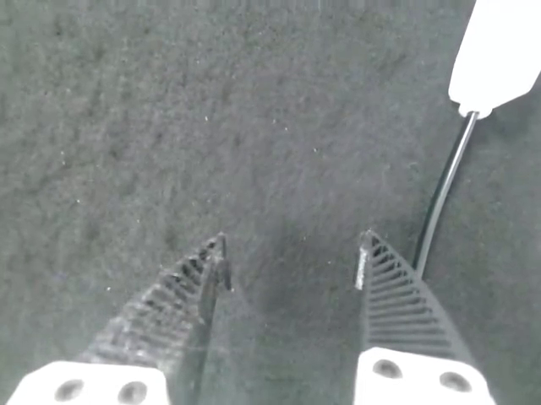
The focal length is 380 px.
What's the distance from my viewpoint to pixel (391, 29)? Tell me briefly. About 15.7 centimeters.
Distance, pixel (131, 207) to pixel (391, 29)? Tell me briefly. roughly 12.6 centimeters
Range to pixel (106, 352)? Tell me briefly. 8.0 centimeters, roughly.
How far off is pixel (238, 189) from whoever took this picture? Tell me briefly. Approximately 14.9 centimeters.
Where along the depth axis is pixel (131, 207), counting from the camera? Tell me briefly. Maybe 14.9 centimeters.
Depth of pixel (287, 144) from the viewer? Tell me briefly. Pixel (287, 144) sits about 15.1 centimeters away.
